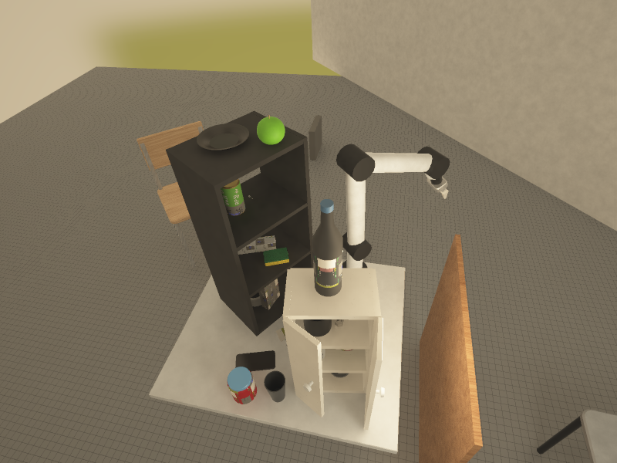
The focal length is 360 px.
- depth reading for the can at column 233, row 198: 1.17m
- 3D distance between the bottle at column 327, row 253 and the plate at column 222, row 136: 0.52m
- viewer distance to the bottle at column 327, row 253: 0.87m
